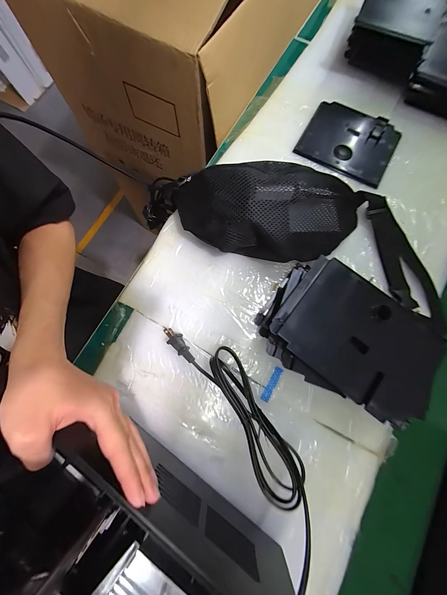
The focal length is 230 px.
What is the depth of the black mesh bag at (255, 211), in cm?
32.7
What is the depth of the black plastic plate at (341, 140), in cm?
39.9
